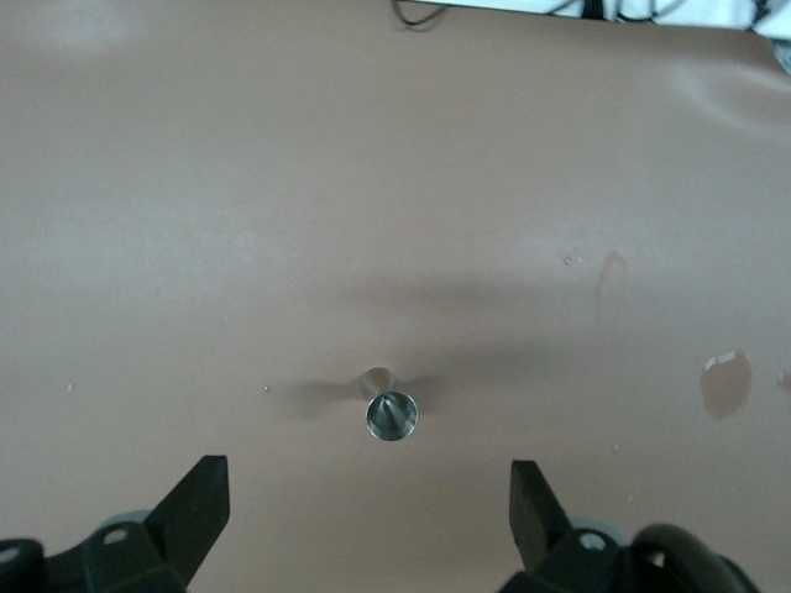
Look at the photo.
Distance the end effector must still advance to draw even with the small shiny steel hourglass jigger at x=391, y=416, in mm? About 279 mm, forward only.
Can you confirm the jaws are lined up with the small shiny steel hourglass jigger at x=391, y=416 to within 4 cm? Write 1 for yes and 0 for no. 0
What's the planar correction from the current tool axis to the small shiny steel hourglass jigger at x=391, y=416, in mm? It's 2 mm to the right and 70 mm down in the gripper's frame.
